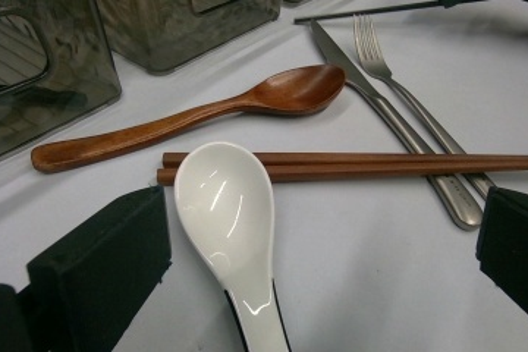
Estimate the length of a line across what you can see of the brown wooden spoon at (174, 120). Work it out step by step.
True size ≈ 17.9 cm
Edge pixels: (31, 153), (343, 82)
Size in the image = √((343 − 31)² + (153 − 82)²) = 320 px
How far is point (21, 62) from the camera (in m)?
0.14
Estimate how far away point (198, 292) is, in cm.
12.8
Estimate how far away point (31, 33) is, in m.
0.14
